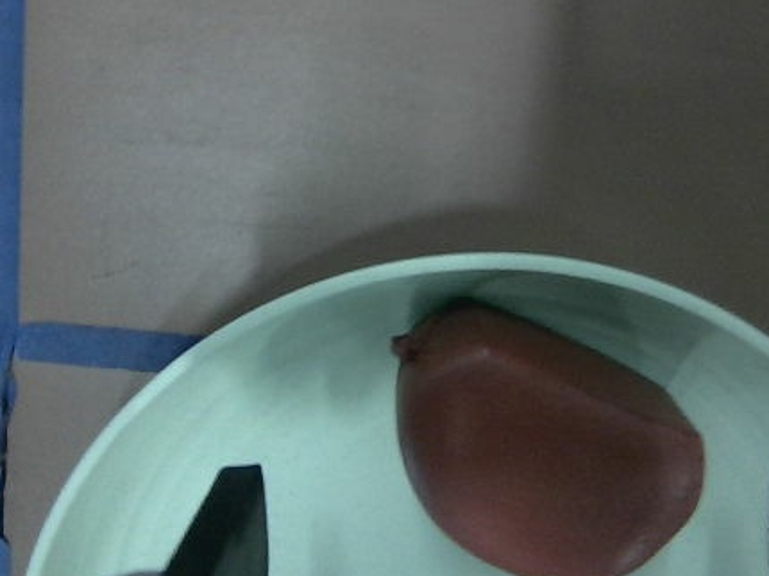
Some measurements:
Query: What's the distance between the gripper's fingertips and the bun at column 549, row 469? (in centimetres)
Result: Looks like 1.1 centimetres.
